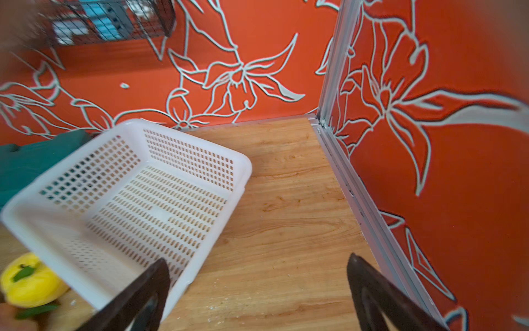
Estimate the leaf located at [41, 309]'s position minus the fingertip point, component-wise along the camera axes x right, y down, z forward, in centimeters.
Answer: (-33.8, 16.3, 19.2)
